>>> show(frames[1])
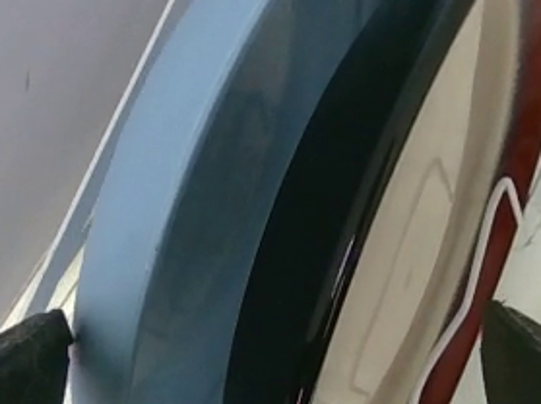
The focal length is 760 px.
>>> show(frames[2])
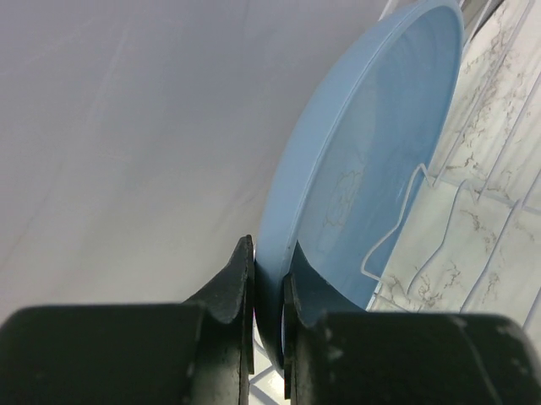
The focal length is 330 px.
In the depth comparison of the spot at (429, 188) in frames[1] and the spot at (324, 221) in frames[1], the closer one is the spot at (324, 221) in frames[1].
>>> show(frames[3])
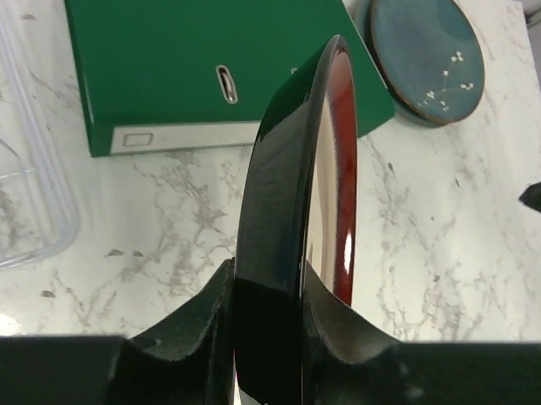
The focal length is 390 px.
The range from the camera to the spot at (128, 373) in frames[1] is 137 millimetres.
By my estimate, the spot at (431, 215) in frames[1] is 249 millimetres from the camera.
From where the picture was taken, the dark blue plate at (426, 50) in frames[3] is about 561 millimetres away.
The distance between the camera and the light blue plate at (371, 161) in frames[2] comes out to 200 millimetres.
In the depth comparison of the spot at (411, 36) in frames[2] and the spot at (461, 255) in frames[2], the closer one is the spot at (411, 36) in frames[2].
